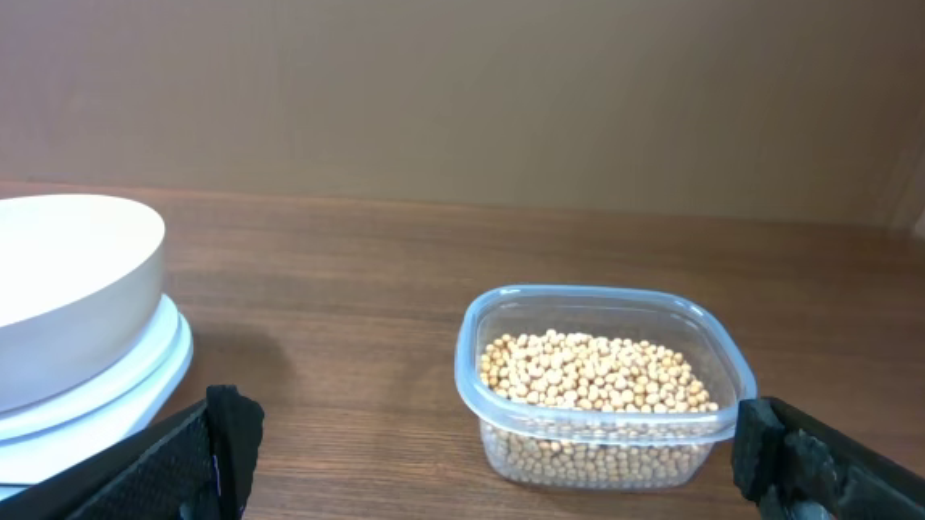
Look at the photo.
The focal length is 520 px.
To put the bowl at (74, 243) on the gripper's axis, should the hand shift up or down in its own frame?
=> It's down.
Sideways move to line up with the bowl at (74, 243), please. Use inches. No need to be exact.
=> It comes to 11 inches left.
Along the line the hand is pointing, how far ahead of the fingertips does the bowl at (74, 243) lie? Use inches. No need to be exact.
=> Estimated 10 inches.
